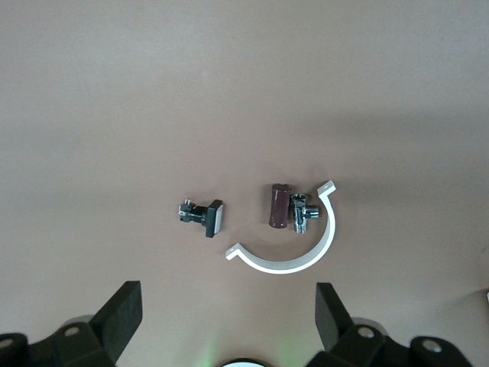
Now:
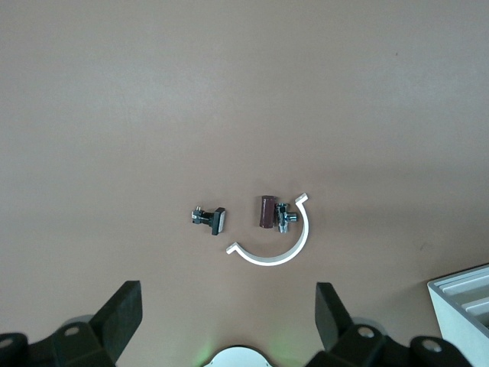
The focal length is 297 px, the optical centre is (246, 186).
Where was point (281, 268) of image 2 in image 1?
[297, 276]
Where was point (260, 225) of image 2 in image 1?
[270, 222]
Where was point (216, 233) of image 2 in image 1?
[211, 235]
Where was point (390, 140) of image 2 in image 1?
[459, 104]
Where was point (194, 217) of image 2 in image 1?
[182, 214]
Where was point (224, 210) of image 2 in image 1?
[221, 204]
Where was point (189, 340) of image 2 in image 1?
[185, 353]
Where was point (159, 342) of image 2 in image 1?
[150, 355]
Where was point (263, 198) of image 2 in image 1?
[275, 188]
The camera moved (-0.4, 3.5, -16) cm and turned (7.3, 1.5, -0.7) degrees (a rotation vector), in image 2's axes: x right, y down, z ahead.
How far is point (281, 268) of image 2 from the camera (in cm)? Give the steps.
Match in image 1: (297, 276)
Lens distortion: small
With the camera's turn undone = (297, 276) rotated by (-7.3, -1.5, 0.7) degrees = (290, 319)
Parallax in y = 319 - 268 = 51 px
Pixels from centre = 319 - 186 = 133 px
Depth = (focal length * move down - pixels from centre * move ahead) / parallax = (297 * 3.5 - 133 * (-16)) / 51 = (1039.5 - (-2128)) / 51 = 3167.5 / 51 = 62.1 cm
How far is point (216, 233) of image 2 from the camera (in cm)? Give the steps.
Match in image 1: (211, 235)
Lens distortion: small
With the camera's turn undone = (211, 235) rotated by (-7.3, -1.5, 0.7) degrees = (201, 275)
Parallax in y = 275 - 233 = 42 px
Pixels from centre = 275 - 186 = 89 px
Depth = (focal length * move down - pixels from centre * move ahead) / parallax = (297 * 3.5 - 89 * (-16)) / 42 = (1039.5 - (-1424)) / 42 = 2463.5 / 42 = 58.7 cm
